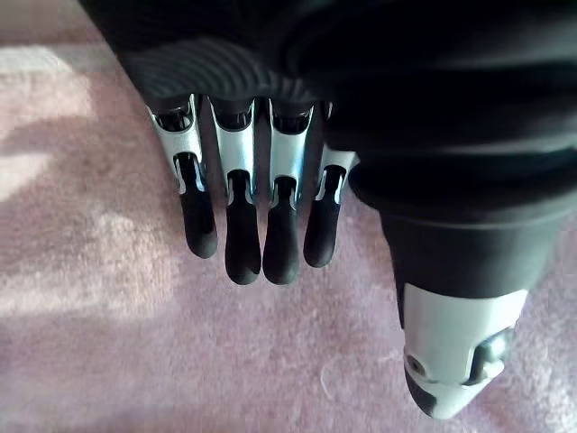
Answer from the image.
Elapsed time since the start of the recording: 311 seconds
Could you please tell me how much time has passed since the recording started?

311 seconds have passed since the recording started.

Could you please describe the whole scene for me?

A black robotic hand with silvery finger segments hangs over a soft, pinkish fabric surface. Four fingers with dark tips point downwards, and a thicker thumb is close to the camera on the right. Bright light falls on the left part of the fabric, with some shadows across it.

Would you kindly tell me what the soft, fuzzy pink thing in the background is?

It appears to be a piece of plush fabric, such as a blanket or a towel.

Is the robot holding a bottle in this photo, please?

No, there is no bottle to be seen in the robot's hand.

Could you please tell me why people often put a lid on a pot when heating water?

A lid keeps the heat in, so the water comes to the boil faster.

Give an estimate of the distance between point (51, 229) and the cloth at (136, 343). Answer in a sentence.

The distance of point (51, 229) from the cloth at (136, 343) is about 7.2 cm.

